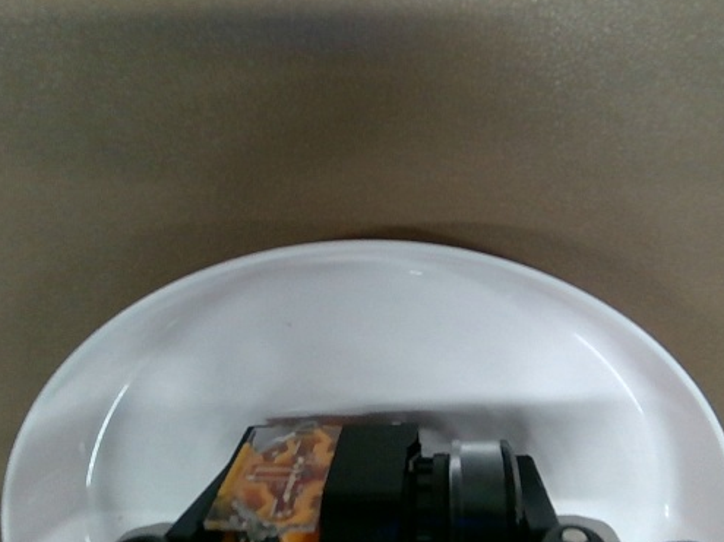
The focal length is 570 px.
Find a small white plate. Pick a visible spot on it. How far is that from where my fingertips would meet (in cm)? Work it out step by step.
Where the fingertips would meet: at (378, 478), depth ≈ 16.4 cm
Small white plate: at (468, 344), depth ≈ 13.7 cm
Forward = object depth - fingertip depth = 13.7 - 16.4 = -2.7 cm
Right of the fingertips ≈ 2.4 cm
Down from the fingertips ≈ -4.3 cm
Total distance = √(forward² + right² + down²) = √((-2.7)² + 2.4² + (-4.3)²) = 5.6 cm
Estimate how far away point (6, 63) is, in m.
0.12
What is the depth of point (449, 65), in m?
0.12
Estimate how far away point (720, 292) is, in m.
0.14
